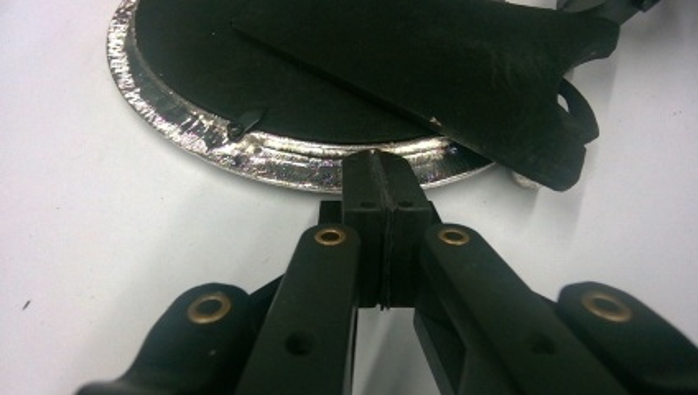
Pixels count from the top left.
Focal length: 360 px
Input: Quick one: depth of the spot at pixel (162,219)?
Output: Approx. 4.5 inches
Input: I want to know how far the spot at pixel (418,139) is from the camera.
Output: Approx. 4.1 inches
Input: What's the distance from my viewpoint to the spot at pixel (203,239)?
Output: Approx. 4.3 inches
Input: For this image, determine the depth of the spot at pixel (674,162).
Output: Approx. 4.4 inches
Input: Find the depth of the spot at pixel (466,211).
Output: Approx. 4.2 inches
